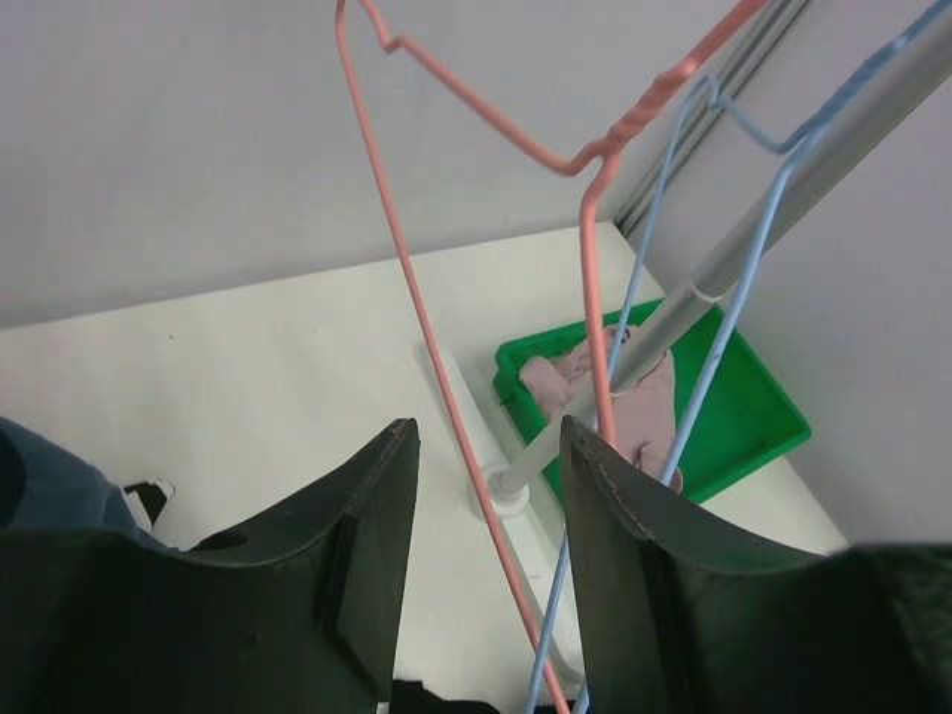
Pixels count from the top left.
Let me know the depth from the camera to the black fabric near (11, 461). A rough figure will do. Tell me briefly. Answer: Approximately 331 mm.
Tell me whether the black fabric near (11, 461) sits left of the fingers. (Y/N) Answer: Y
